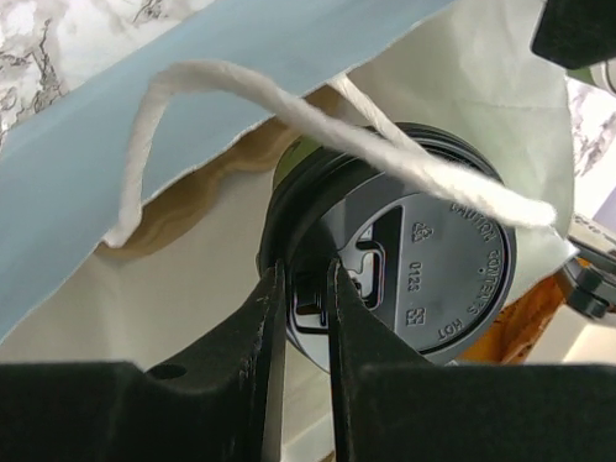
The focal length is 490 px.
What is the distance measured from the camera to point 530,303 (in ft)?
1.836

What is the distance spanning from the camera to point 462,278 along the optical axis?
0.514 ft

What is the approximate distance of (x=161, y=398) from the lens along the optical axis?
0.043m

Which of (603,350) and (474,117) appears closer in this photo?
(474,117)

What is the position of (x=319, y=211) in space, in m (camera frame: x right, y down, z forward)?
(0.003, -0.006, 0.139)

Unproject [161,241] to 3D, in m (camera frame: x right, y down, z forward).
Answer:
(-0.106, 0.007, 0.356)

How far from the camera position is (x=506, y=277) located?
159mm

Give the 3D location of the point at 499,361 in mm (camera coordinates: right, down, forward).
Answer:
(233, 158, 584)

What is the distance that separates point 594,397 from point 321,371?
18.8cm

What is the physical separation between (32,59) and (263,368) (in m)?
0.325

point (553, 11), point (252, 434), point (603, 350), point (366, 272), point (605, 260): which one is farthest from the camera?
point (605, 260)

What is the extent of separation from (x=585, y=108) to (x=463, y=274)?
1.619 feet

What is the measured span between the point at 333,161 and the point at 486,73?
0.268 ft

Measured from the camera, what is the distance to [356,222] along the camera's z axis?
0.142 metres

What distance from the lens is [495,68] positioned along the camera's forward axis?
0.174 meters

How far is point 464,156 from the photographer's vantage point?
14.5 centimetres

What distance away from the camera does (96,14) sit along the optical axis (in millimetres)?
324

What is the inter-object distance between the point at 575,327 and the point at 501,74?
7.86 inches

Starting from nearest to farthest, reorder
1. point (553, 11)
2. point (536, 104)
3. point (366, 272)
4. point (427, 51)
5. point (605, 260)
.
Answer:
1. point (553, 11)
2. point (366, 272)
3. point (536, 104)
4. point (427, 51)
5. point (605, 260)

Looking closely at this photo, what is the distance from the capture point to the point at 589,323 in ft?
0.976

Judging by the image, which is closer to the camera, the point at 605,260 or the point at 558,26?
the point at 558,26

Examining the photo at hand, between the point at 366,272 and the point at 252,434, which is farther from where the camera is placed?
the point at 366,272

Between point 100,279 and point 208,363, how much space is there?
297 millimetres
